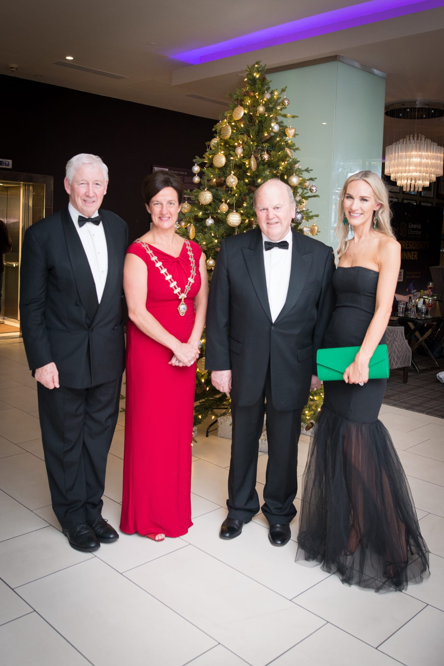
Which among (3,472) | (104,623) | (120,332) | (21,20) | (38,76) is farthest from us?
(38,76)

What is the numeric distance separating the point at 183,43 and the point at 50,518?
555 centimetres

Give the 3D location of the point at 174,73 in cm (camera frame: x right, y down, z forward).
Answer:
(-64, -347, 777)

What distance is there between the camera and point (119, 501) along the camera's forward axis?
3537 mm

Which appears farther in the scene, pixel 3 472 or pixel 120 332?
pixel 3 472

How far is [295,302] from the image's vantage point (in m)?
2.80

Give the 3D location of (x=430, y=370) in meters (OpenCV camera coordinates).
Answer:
(2.97, 0.53, 8.21)

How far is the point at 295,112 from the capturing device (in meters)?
6.88

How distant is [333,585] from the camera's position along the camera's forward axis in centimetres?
271

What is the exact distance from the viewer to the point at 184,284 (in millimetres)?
2912

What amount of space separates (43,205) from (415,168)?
5.88 meters

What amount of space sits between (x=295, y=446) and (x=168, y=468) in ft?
2.24

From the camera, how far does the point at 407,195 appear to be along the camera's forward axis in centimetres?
1588

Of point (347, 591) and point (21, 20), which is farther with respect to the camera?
point (21, 20)

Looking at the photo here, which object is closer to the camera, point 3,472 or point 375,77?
point 3,472

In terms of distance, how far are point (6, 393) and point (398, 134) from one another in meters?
8.48

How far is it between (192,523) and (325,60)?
209 inches

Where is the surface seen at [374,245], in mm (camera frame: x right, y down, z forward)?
(691, -394, 2617)

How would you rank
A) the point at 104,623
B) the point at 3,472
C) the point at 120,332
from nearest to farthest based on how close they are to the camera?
the point at 104,623 < the point at 120,332 < the point at 3,472

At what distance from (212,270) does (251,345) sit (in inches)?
69.5

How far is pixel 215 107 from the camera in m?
9.58

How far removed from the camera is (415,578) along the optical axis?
2740 millimetres

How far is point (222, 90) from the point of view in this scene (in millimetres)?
8164
